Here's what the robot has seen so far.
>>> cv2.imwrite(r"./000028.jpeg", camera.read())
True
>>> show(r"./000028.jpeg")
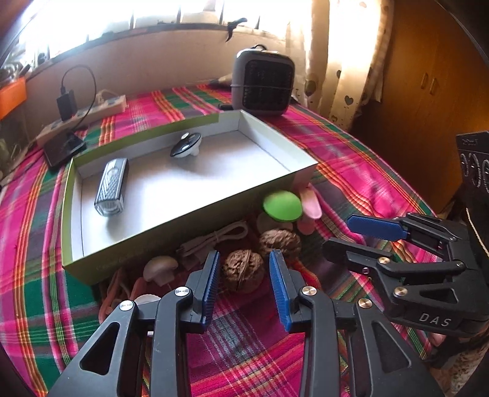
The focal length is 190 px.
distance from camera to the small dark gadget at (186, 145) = 7.9in
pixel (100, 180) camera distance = 6.9in
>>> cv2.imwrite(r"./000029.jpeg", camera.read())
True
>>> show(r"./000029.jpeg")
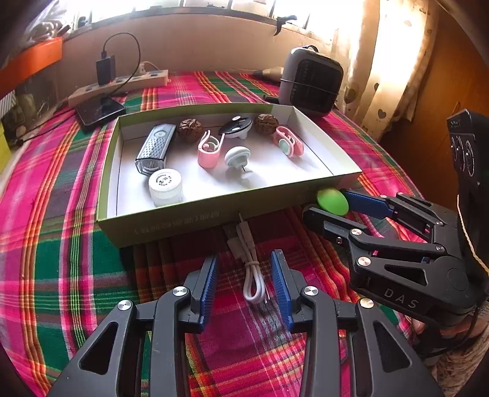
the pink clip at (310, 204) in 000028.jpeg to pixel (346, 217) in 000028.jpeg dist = 2.5in
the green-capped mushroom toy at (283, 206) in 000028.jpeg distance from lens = 5.7in
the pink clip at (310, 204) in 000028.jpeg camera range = 6.3in
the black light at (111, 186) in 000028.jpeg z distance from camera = 5.6in
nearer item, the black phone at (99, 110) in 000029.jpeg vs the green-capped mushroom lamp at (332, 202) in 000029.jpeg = the green-capped mushroom lamp
